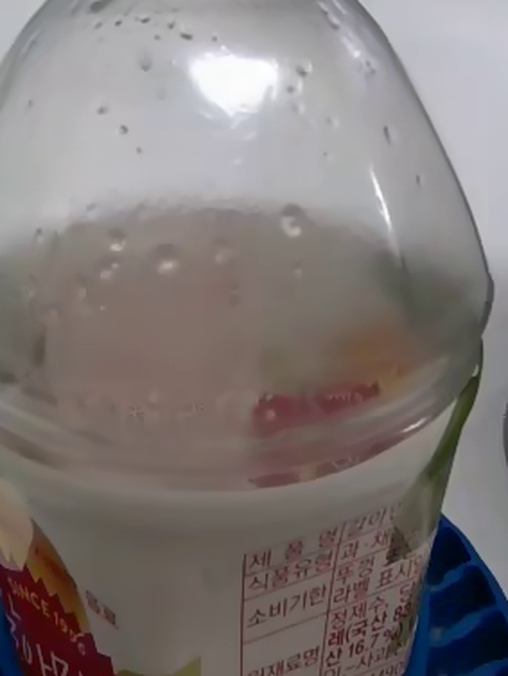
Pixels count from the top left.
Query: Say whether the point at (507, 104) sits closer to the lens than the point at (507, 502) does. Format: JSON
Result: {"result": false}
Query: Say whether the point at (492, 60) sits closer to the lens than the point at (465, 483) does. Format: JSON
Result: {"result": false}
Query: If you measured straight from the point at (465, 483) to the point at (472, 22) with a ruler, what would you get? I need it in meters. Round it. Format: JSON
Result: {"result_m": 0.47}
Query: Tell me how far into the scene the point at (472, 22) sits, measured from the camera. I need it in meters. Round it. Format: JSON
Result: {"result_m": 0.59}
